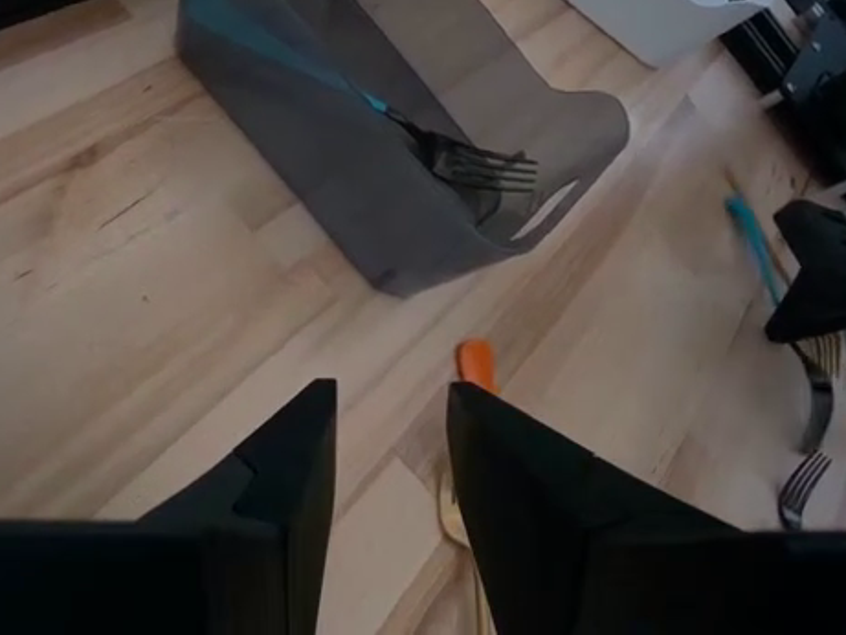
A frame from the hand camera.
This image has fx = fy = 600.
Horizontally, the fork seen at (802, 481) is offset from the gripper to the right.
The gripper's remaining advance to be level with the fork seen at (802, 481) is 9.3 inches.
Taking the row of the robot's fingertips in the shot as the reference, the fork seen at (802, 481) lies below it.
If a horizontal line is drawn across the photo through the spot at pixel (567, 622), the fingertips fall above it.
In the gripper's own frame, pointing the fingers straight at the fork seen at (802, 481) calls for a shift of 11.6 inches right and 7.4 inches down.
